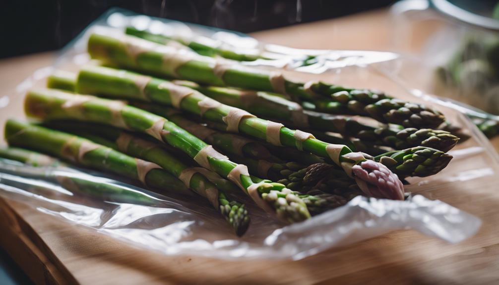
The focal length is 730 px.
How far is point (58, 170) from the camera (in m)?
0.38
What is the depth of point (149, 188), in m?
0.36
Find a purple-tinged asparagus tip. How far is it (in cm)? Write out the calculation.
Position in the image: (378, 180)
Edge pixels: (353, 166), (403, 195)
Span in pixels = sqrt((403 - 353)^2 + (195 - 166)^2) = 58 px
True span: about 2.5 cm
Distance = focal length * true span / span in pixels = 730 * 2.5 / 58 = 31.5 cm
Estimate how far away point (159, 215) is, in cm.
34.2
